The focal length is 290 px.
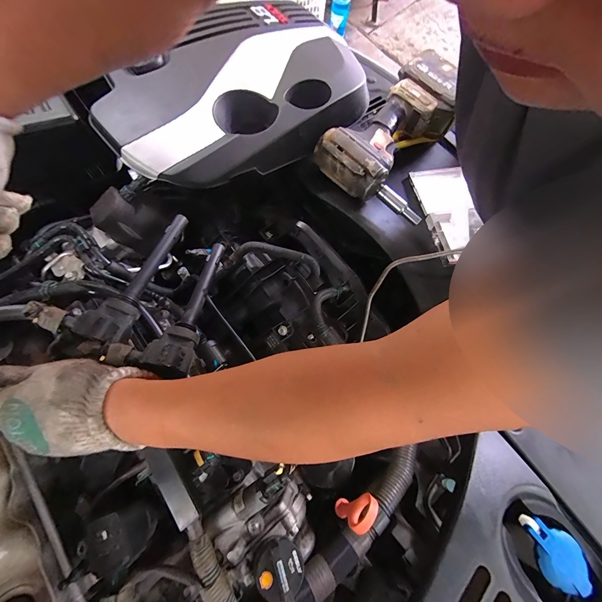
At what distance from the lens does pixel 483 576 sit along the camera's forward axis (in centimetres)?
28.0

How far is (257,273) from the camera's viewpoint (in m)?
0.43

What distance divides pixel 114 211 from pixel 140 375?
9.61 inches

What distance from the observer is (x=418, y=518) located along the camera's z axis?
50.7cm

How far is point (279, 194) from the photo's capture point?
0.65 m

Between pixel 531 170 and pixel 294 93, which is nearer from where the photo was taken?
pixel 531 170

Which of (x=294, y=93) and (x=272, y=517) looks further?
(x=294, y=93)

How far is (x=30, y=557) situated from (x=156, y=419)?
24.7 cm

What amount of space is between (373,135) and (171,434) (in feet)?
1.58

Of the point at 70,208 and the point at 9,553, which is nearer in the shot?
the point at 9,553

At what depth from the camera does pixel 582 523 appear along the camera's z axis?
13.91 inches

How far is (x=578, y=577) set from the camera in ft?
1.03

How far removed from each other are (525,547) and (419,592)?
192 mm

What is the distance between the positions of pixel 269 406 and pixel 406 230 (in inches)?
15.34

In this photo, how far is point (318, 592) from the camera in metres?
0.29

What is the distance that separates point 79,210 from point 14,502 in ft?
1.30

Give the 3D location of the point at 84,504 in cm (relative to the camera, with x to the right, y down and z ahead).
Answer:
(-22.2, 20.9, 29.5)

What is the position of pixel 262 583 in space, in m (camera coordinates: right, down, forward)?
(-0.035, 0.262, 0.267)

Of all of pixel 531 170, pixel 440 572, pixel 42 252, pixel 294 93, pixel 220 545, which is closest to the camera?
pixel 531 170

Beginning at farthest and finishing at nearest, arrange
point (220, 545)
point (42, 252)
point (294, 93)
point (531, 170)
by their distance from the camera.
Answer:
point (294, 93) > point (42, 252) > point (220, 545) > point (531, 170)

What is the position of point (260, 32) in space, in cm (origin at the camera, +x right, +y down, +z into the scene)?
(-7.0, -46.2, 49.6)

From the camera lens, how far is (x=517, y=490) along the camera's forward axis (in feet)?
1.12

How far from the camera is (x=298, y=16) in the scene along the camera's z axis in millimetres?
557
